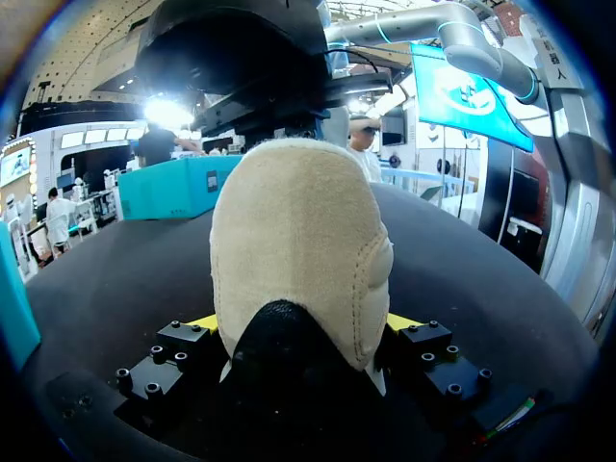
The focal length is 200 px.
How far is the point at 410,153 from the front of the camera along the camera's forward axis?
178.01 inches

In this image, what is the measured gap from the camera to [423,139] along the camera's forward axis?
12.391 ft

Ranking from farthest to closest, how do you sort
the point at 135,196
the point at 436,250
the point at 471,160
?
the point at 471,160
the point at 135,196
the point at 436,250

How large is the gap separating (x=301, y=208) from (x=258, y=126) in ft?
0.243

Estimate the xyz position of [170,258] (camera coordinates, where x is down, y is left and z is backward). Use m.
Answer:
(0.032, 0.189, -0.238)

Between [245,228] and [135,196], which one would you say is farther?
[135,196]

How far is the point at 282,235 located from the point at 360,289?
33 millimetres

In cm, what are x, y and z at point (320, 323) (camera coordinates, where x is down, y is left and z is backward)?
(3.0, -0.5, -6.5)

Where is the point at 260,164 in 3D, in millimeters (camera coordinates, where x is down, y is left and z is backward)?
(-25, 16, -67)

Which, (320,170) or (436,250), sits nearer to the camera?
(320,170)

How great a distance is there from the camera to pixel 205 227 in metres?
0.357

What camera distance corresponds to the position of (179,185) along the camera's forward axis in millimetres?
384

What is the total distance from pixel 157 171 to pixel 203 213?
0.532 feet

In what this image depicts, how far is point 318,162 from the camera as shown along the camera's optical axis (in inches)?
2.57

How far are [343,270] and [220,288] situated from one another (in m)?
0.048

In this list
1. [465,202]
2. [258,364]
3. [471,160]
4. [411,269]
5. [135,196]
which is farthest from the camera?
[471,160]

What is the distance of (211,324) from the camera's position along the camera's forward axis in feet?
0.294

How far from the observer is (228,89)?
0.089 meters

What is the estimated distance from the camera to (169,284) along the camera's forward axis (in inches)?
7.23

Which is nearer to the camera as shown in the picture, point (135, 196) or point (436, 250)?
point (436, 250)

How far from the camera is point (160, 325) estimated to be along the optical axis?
0.417 ft

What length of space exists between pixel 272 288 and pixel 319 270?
1.7 cm

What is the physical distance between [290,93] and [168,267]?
0.791 ft
